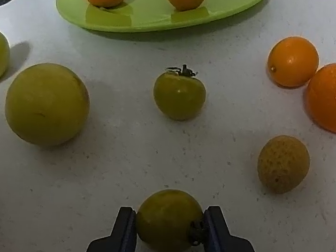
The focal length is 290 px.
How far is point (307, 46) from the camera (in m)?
0.161
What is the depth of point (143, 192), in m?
0.149
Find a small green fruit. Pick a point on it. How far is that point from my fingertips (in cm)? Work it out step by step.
Where the fingertips would meet: pixel (171, 216), depth ≈ 12.9 cm
Small green fruit: pixel (169, 220), depth ≈ 10.9 cm
Ahead = object depth − fingertip depth = 10.9 − 12.9 = -2.0 cm
Right of the fingertips ≈ -0.1 cm
Down from the fingertips ≈ -0.4 cm
Straight-line distance = √(ahead² + right² + down²) = √((-2.0)² + (-0.1)² + (-0.4)²) = 2.0 cm
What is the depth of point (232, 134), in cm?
16.4
